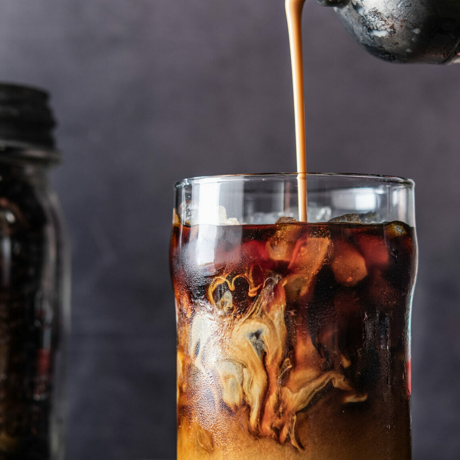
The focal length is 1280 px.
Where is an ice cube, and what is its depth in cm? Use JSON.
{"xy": [305, 265], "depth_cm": 36.3}
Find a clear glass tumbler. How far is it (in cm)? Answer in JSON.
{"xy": [294, 349], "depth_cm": 36.3}
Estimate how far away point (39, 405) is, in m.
0.457
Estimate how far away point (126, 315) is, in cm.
52.8
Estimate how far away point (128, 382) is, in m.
0.529
